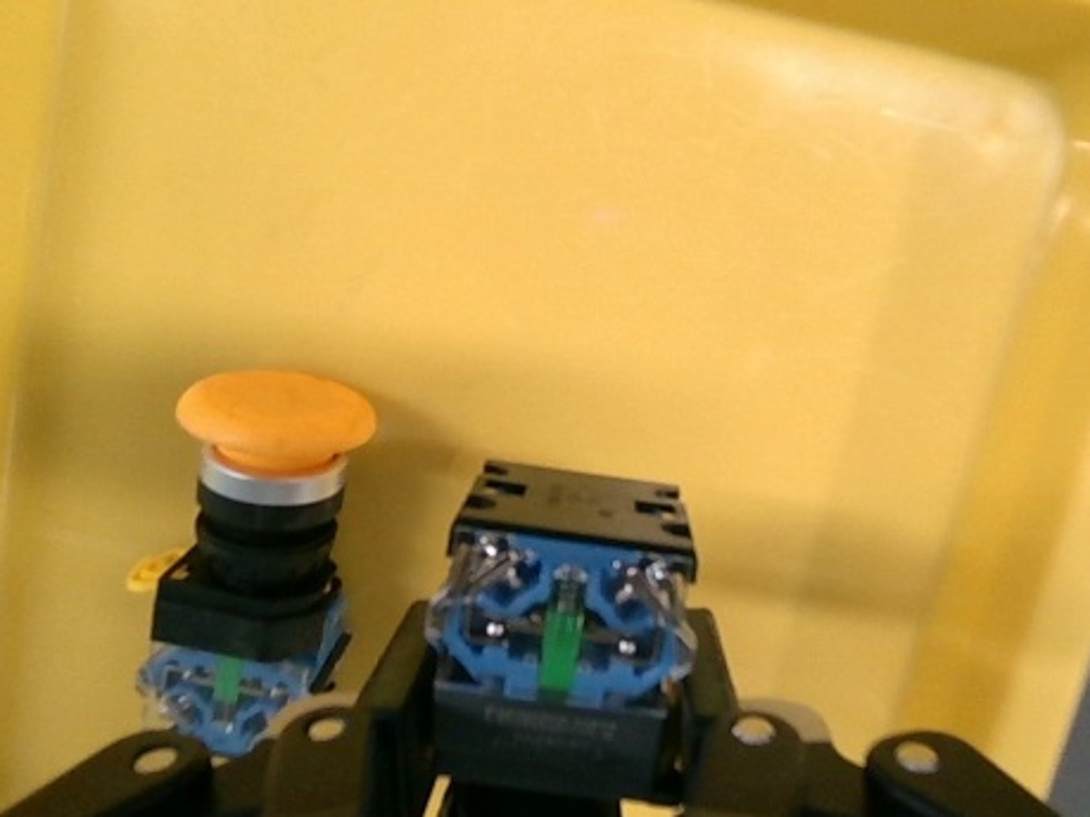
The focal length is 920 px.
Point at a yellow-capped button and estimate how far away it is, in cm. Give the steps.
Location: (276, 423)
Edge pixels: (181, 423), (376, 423)
Size in pixels = 376 - 181 = 195 px
Real size ≈ 3.7 cm
Depth = focal length · real size / size in pixels = 920 · 3.7 / 195 = 17.5 cm
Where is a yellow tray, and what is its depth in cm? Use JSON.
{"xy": [799, 186], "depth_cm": 20.2}
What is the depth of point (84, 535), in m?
0.217
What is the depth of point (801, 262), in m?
0.205
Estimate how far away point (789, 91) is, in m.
0.199
